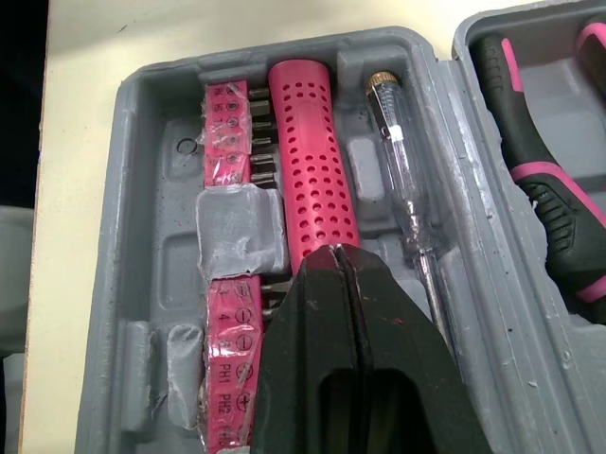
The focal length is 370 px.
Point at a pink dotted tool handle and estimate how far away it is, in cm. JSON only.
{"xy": [308, 162], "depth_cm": 12.1}
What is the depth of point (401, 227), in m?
0.120
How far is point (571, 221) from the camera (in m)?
0.106
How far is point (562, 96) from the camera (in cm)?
12.9
